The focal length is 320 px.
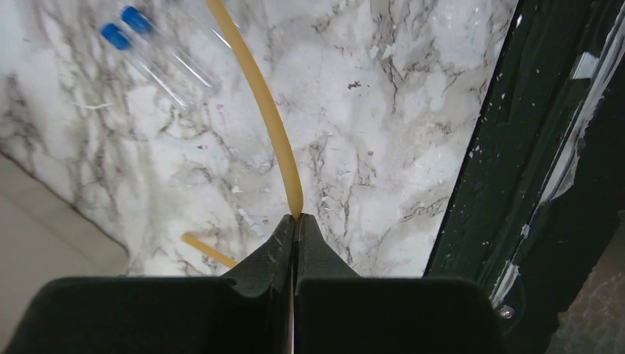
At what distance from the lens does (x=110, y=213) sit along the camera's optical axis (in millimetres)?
304

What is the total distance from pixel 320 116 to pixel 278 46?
0.06m

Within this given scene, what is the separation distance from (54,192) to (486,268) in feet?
1.33

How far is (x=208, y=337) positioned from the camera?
0.03 metres

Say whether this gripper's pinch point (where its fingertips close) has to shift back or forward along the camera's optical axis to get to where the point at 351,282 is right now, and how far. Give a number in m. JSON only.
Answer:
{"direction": "back", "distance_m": 0.115}

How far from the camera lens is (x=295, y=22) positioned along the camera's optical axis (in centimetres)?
22.4

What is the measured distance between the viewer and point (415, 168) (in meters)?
0.25

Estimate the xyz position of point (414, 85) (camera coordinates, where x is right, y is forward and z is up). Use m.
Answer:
(0.071, 0.228, 0.068)

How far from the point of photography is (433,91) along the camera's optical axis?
22.8cm

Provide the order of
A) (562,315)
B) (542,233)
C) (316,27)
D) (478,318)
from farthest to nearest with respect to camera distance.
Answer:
(562,315) → (542,233) → (316,27) → (478,318)

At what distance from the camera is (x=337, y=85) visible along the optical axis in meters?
0.23

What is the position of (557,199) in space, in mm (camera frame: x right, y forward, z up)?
(184, 240, -14)

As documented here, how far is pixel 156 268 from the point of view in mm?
321

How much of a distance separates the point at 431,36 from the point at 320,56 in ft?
0.25

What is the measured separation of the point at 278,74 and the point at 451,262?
212mm

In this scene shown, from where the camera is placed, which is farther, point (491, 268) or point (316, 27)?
point (491, 268)

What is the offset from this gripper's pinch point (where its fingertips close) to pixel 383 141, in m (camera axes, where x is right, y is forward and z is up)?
(0.060, 0.097, 0.049)

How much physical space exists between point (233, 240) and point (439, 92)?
0.703 ft

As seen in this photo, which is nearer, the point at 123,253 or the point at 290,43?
the point at 290,43

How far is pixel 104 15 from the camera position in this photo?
0.784ft

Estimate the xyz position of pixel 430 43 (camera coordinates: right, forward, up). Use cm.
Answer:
(7.9, 21.7, 9.4)

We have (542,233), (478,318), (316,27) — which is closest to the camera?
(478,318)

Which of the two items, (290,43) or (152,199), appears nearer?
(290,43)

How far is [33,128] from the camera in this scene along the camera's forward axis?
282 millimetres

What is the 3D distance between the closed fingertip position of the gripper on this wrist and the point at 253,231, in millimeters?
152

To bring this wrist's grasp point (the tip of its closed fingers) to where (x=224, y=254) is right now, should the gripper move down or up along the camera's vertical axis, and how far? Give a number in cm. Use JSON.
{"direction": "down", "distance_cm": 5.2}

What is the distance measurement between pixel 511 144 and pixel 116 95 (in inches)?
12.33
